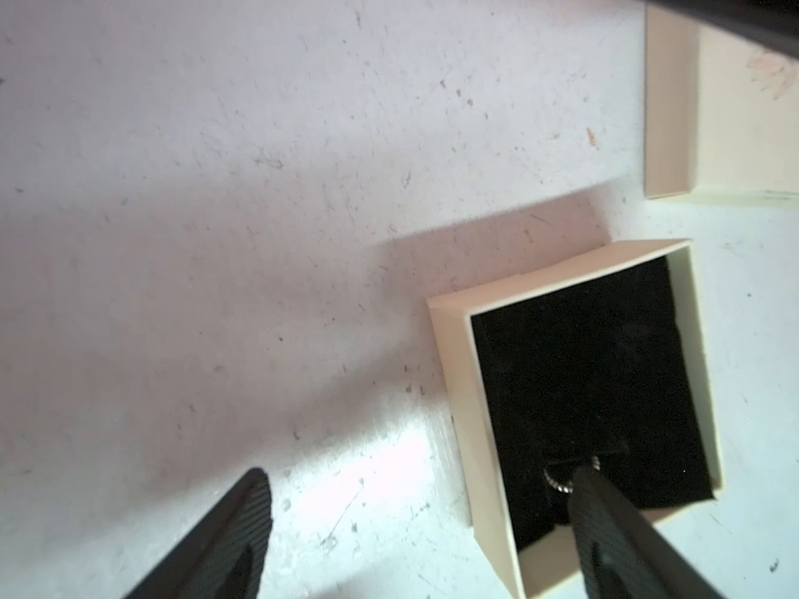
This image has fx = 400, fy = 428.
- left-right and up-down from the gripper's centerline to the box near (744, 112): 12.3 centimeters right and 6.8 centimeters up
